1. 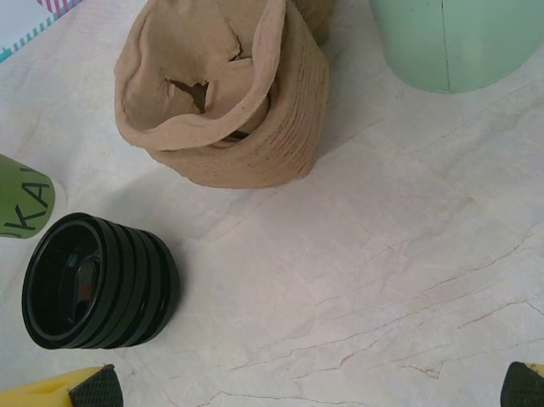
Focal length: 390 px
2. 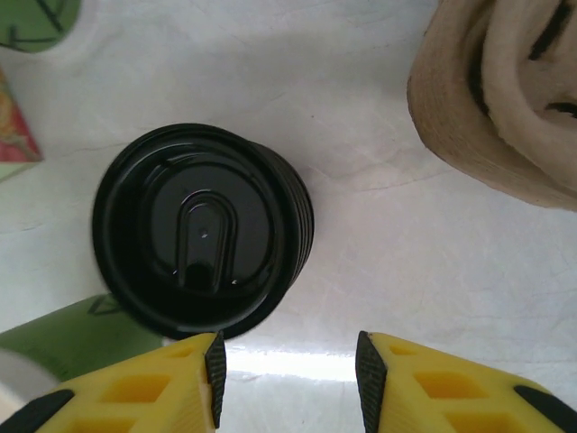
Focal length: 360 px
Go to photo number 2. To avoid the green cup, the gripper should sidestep right.
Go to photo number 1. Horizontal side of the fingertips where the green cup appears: left
